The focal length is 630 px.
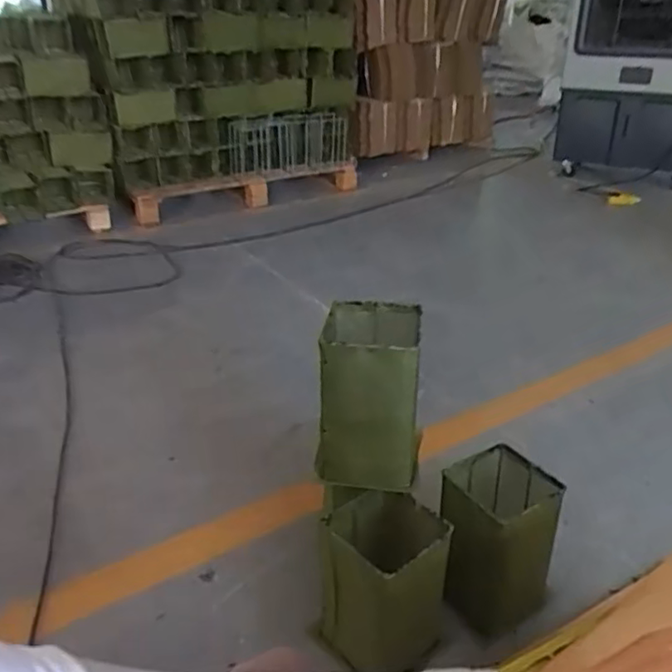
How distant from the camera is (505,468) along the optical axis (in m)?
1.037

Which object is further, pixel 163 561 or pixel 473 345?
pixel 473 345

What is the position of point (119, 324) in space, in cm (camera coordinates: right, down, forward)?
(-67.8, -3.5, 198.0)

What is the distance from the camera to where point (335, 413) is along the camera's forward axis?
37.77 inches

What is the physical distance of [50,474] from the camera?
1.417 meters

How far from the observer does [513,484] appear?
1013mm

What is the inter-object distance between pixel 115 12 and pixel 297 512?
2.215 metres

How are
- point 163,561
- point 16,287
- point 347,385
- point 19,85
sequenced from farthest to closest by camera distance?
1. point 19,85
2. point 16,287
3. point 163,561
4. point 347,385

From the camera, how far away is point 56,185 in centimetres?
252.3

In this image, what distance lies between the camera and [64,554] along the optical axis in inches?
51.31

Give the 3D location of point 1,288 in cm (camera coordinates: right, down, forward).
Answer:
(-115.6, -16.5, 218.0)

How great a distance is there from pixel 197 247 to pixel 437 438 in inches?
56.06

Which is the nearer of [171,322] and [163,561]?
[163,561]

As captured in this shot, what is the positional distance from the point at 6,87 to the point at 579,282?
2.235 meters

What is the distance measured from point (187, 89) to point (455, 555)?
239.5 centimetres

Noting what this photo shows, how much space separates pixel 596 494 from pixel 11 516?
3.886 ft

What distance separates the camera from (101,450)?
145.1 cm

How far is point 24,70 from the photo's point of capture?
7.942 ft

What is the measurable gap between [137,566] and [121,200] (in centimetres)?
186.8

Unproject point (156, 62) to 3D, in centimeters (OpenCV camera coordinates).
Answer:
(-74.4, -113.2, 261.4)

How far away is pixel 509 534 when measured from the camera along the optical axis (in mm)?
909

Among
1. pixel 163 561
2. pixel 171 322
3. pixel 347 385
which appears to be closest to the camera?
pixel 347 385
